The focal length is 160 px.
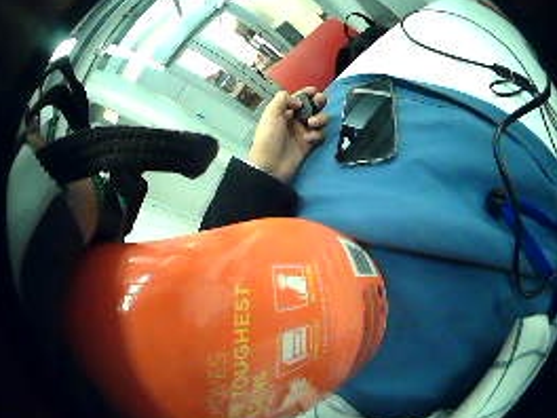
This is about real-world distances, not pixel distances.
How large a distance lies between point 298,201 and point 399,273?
0.13 metres

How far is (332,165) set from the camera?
0.570ft

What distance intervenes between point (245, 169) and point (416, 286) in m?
0.18

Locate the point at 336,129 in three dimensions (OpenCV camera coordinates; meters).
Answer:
(0.074, -0.105, 0.188)

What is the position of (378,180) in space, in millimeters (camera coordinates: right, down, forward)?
(89, -27, 125)

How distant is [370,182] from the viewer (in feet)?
0.43

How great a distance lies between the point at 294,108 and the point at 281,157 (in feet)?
0.21

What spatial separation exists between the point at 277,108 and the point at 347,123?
0.280ft

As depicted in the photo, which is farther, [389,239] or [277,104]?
[277,104]

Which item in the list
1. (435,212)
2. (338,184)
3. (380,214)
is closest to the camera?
(435,212)

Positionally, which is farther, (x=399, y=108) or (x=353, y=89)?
(x=353, y=89)

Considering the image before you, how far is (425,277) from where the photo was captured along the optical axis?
0.07m

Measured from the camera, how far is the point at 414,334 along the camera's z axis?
6.3cm

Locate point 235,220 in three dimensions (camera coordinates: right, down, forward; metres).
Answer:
(-0.047, 0.012, 0.170)

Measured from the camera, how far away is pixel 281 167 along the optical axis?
19.8cm

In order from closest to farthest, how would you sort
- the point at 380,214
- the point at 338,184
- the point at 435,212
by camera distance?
the point at 435,212 < the point at 380,214 < the point at 338,184

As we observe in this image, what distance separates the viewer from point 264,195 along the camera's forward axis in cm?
16.8

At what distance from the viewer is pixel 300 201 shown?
0.18m

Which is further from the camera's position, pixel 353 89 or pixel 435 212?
pixel 353 89

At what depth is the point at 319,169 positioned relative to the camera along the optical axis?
0.19 meters

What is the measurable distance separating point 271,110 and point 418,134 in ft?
0.53

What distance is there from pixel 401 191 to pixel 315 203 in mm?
86

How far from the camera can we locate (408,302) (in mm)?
77
